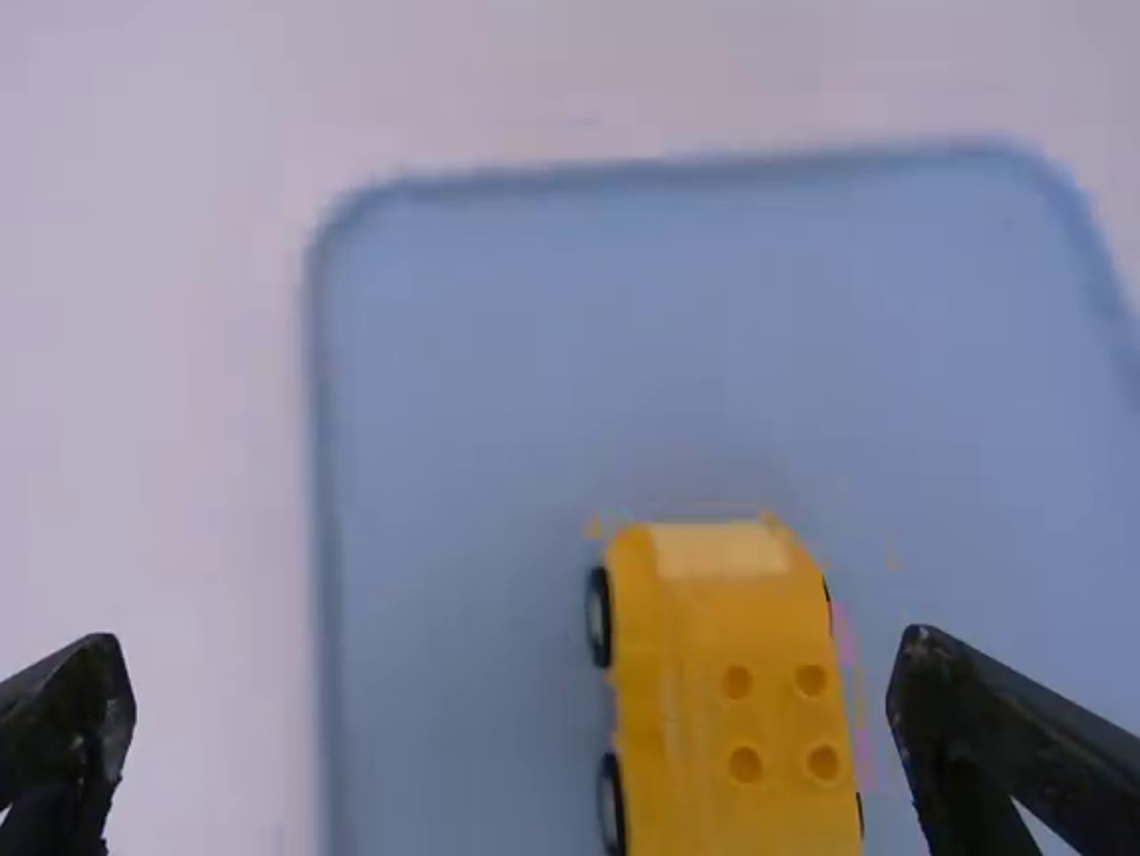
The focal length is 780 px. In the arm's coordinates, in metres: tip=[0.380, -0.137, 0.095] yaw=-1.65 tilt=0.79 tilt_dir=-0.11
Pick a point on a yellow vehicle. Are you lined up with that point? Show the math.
Yellow vehicle: at (727, 761)
Spot straight below the gripper: (501, 669)
Offset right in the picture: about 0.046 m
Offset up in the picture: about -0.018 m
Picture right, in the arm's axes = (cos(yaw), sin(yaw)) = (cos(-1.65), sin(-1.65)) = (-0.079, -0.997)
Picture up, in the arm's axes = (-sin(yaw), cos(yaw)) = (0.997, -0.079)
Move = offset right * picture right + offset up * picture up = 0.046 * (-0.079, -0.997) + (-0.018) * (0.997, -0.079) = (-0.022, -0.044) m
Goal = tip + move = (0.380, -0.137) + (-0.022, -0.044) = (0.358, -0.181) m
Distance to move = sqrt((-0.022)^2 + (-0.044)^2) = 0.049 m
Lined up (within 0.02 m)? 0.049 >= 0.02, so no
